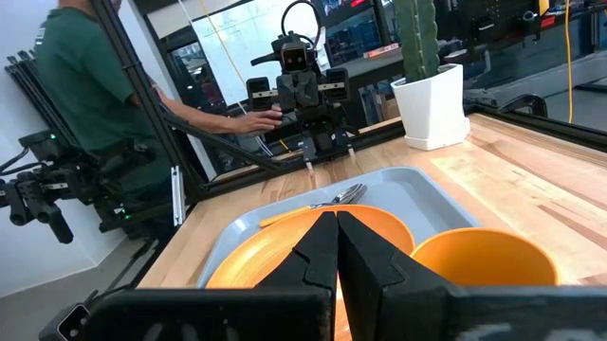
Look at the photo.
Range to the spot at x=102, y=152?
3 feet.
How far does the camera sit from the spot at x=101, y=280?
8 feet.
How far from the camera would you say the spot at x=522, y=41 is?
7 feet.
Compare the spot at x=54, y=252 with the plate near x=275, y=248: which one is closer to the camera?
The plate near x=275, y=248.
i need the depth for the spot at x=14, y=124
8 feet.
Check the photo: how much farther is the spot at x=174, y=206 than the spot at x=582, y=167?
1 foot.
